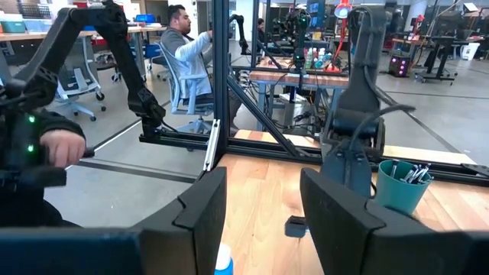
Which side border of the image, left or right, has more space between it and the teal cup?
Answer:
Left.
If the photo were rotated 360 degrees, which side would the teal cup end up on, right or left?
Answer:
Right.
